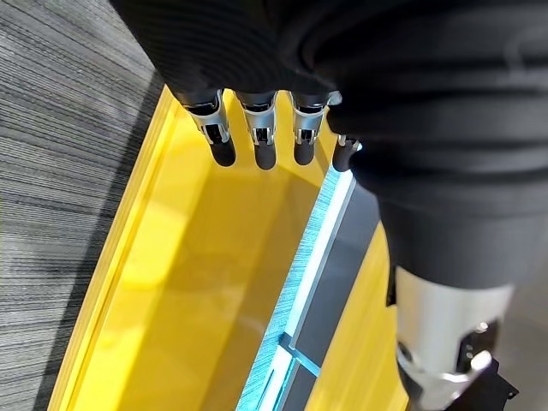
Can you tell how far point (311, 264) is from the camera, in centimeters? 78.5 centimeters
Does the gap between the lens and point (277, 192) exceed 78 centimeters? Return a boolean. false
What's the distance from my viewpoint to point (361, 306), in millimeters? 128 millimeters
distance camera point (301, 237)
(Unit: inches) 22.6 inches
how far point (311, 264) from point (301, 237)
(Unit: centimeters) 23.6 centimeters
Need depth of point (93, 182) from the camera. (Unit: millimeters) 410 millimeters
